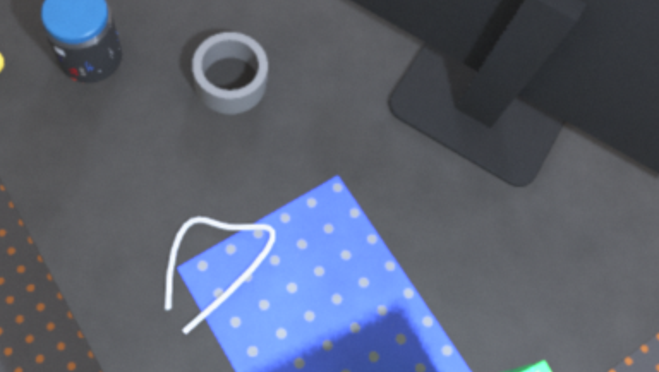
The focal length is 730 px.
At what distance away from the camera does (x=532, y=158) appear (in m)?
0.993

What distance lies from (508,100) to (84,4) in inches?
21.30

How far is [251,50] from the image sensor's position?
96.1 cm

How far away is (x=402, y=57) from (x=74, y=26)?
449 millimetres

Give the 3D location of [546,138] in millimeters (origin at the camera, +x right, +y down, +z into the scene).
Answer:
(292, -67, 1006)

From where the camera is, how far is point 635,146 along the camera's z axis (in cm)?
91.4

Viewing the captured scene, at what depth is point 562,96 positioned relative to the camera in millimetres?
907

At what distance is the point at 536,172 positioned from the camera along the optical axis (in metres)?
0.987

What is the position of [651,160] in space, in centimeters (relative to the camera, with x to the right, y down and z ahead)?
(39.2, -3.3, 92.1)

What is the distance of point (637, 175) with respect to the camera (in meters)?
1.014

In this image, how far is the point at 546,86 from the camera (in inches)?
35.66

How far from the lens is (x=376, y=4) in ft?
3.100

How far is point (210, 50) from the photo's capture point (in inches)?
37.67

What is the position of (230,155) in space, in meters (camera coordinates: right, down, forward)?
(-0.131, -0.042, 0.953)
